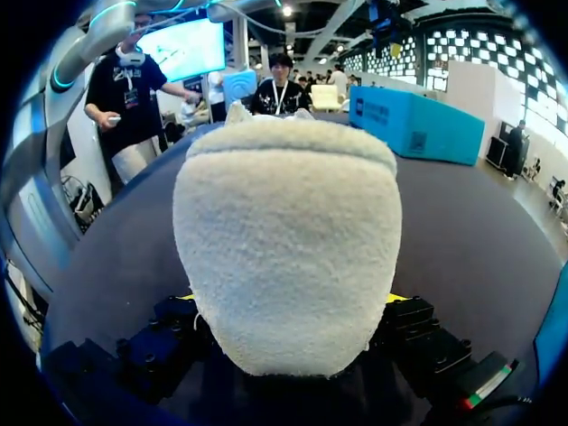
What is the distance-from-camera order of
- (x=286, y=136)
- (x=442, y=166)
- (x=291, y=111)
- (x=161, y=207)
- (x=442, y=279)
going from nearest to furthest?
(x=286, y=136) < (x=442, y=279) < (x=161, y=207) < (x=442, y=166) < (x=291, y=111)

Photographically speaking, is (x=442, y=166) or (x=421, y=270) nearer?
(x=421, y=270)

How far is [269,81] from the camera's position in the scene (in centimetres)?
132.2

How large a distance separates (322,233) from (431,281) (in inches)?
5.78

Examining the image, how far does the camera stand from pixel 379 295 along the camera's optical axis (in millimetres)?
51

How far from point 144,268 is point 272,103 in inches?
61.41

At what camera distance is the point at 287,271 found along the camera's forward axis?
0.047m

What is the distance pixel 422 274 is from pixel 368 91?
1.623ft

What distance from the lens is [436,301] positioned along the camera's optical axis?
0.336 ft

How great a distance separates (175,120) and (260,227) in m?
4.246

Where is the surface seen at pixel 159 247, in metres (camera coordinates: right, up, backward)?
(-0.140, -0.037, -0.177)

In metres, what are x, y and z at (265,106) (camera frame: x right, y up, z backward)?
(-0.161, 0.884, -1.407)

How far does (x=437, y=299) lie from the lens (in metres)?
0.104

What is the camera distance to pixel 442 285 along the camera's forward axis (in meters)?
0.112

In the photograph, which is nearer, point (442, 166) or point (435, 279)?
point (435, 279)

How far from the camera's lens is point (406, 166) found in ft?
0.965

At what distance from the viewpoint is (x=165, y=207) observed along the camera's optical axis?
24.1cm

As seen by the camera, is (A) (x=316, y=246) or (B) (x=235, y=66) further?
(B) (x=235, y=66)

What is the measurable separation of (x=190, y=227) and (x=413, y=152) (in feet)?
1.385

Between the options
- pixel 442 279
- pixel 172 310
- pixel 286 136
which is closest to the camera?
pixel 286 136

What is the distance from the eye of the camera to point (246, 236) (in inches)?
1.80

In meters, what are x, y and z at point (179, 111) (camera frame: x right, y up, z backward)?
(-2.293, 2.200, -3.236)

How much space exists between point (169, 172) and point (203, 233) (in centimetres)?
38.8
